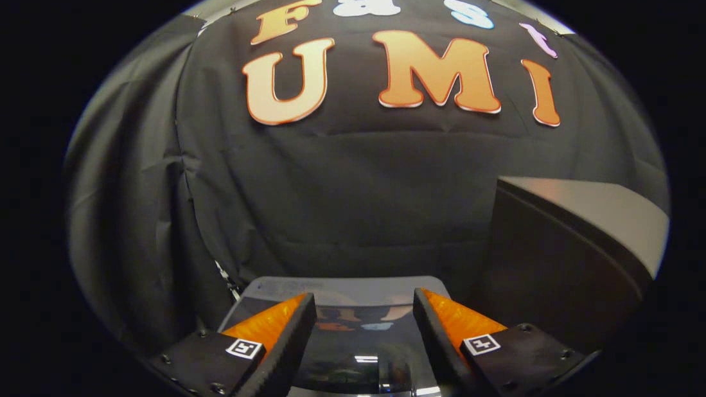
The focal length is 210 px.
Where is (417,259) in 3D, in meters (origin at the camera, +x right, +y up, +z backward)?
(0.210, -0.226, -0.624)

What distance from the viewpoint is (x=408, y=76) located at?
1.513 feet

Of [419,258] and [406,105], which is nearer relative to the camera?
[406,105]

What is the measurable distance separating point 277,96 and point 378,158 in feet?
1.297

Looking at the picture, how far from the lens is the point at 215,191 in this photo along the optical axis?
0.668 meters

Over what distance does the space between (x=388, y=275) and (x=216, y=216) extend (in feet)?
2.319

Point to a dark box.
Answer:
(564,255)

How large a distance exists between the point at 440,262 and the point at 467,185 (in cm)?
30.3

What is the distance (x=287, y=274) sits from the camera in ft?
2.442

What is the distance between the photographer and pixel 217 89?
0.554 metres

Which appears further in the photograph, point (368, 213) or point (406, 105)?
point (368, 213)

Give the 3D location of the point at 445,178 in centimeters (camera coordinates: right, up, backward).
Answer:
(25.7, 6.7, -53.6)

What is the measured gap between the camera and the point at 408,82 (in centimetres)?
46.7

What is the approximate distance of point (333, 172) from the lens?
0.582 meters

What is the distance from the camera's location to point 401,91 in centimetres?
47.9

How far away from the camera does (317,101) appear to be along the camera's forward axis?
1.731 ft

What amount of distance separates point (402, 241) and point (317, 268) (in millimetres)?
327

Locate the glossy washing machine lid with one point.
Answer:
[359, 358]
